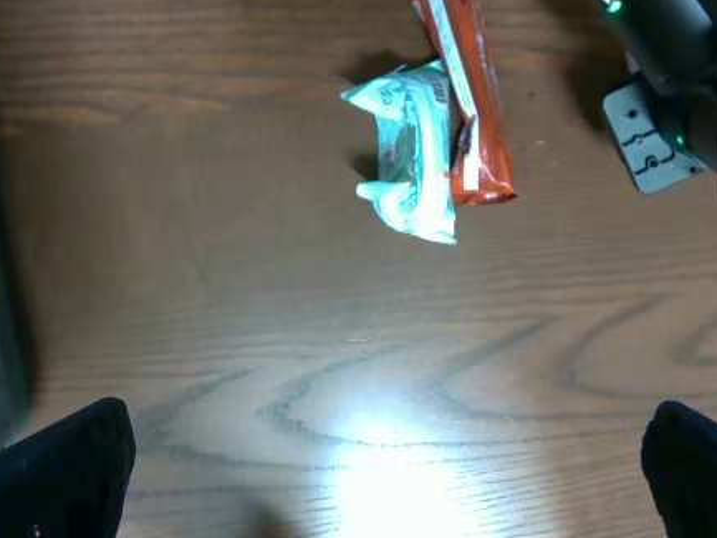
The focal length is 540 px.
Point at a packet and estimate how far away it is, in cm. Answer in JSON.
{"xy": [404, 98], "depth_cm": 33.7}
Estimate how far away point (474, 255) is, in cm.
38.7
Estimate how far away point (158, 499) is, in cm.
36.7
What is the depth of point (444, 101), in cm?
34.6
